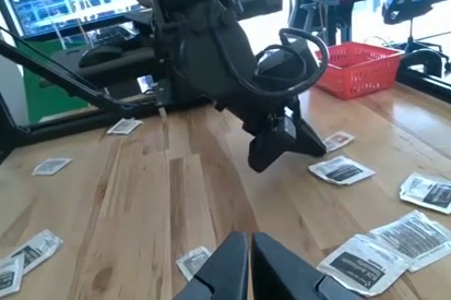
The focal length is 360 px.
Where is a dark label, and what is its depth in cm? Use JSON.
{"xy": [356, 267], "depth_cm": 27.7}
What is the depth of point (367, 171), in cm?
39.1
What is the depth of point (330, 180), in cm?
38.8
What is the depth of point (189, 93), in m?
0.694
